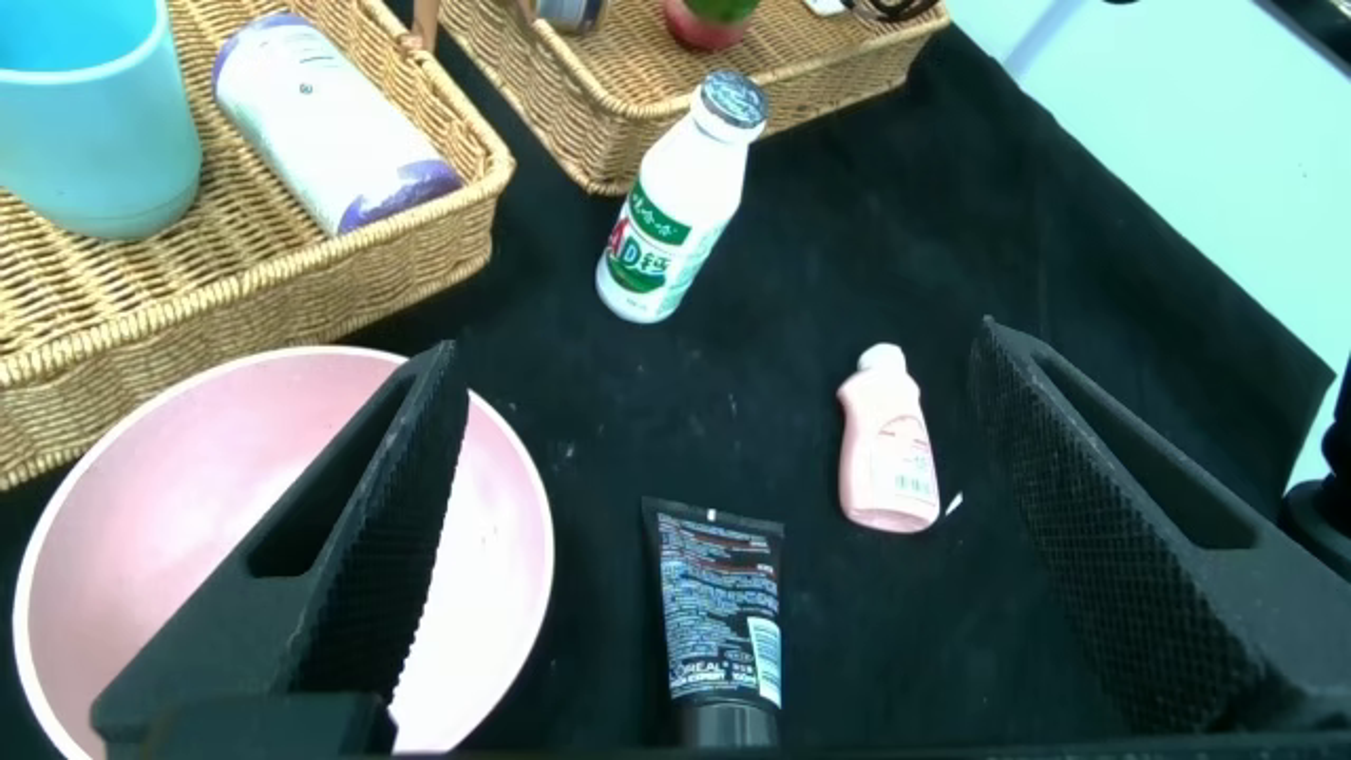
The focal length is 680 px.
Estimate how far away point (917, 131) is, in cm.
59.3
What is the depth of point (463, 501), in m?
0.284
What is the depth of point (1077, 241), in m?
0.593
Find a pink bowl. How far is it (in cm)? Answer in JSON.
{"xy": [184, 473], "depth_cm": 23.7}
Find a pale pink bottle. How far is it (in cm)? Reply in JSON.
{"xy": [889, 482], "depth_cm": 35.8}
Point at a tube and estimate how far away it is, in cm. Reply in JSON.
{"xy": [714, 547], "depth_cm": 32.3}
